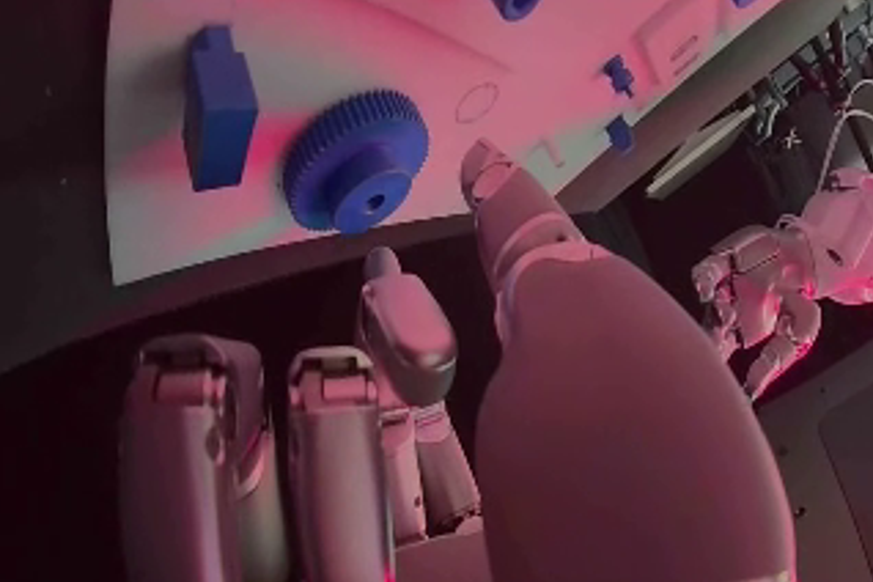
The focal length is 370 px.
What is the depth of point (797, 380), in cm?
230.2
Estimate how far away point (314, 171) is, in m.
0.115
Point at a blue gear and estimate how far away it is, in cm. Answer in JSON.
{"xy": [355, 157], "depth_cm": 12.1}
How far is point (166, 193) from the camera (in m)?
0.090
